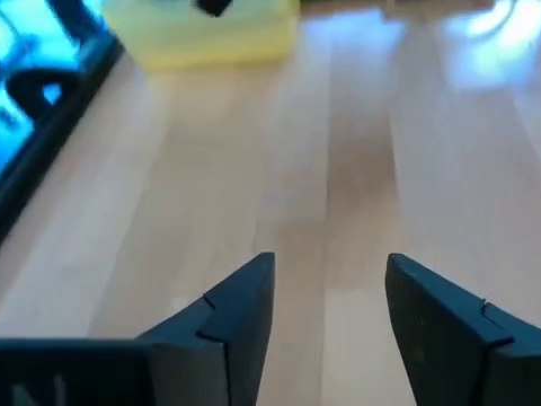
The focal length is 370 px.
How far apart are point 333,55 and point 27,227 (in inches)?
11.74

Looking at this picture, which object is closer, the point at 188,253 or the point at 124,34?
the point at 188,253

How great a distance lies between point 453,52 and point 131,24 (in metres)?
0.300

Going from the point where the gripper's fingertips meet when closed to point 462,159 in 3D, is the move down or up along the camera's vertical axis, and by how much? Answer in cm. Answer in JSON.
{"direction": "up", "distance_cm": 5.0}

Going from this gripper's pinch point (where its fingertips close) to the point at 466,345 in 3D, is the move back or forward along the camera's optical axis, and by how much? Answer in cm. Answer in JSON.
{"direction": "back", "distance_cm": 4.8}

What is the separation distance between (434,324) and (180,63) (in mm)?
379

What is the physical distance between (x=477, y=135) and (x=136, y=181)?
0.260 meters

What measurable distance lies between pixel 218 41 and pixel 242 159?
0.145 metres

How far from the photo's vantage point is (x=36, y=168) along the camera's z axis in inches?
12.61

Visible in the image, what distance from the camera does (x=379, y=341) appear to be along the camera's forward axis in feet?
0.601

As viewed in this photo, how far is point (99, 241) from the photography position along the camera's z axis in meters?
0.266

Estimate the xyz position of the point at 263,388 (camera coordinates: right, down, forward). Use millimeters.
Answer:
(-3, 93, 183)

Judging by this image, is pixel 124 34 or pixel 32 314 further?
pixel 124 34

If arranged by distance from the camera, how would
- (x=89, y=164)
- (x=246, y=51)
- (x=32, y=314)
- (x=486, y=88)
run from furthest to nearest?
(x=246, y=51)
(x=89, y=164)
(x=486, y=88)
(x=32, y=314)

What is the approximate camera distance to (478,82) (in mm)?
284

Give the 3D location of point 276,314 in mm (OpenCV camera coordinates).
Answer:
(4, 62, 205)

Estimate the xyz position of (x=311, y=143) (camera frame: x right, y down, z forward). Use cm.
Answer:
(3.2, -4.6, 28.1)

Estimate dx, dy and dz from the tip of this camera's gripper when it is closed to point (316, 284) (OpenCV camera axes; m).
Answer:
(0.008, 0.027, 0.102)

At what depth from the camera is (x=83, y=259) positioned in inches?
10.21

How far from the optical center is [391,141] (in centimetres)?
26.5

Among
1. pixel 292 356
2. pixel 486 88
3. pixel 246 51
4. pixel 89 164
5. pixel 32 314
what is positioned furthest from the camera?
pixel 246 51

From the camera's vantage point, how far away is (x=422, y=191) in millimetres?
232

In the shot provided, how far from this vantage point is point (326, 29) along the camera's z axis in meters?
0.380

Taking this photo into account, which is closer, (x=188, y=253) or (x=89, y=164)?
(x=188, y=253)

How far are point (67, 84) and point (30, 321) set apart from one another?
23.8 centimetres

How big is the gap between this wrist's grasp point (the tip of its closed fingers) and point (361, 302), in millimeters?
101

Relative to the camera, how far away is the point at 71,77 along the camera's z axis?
0.370m
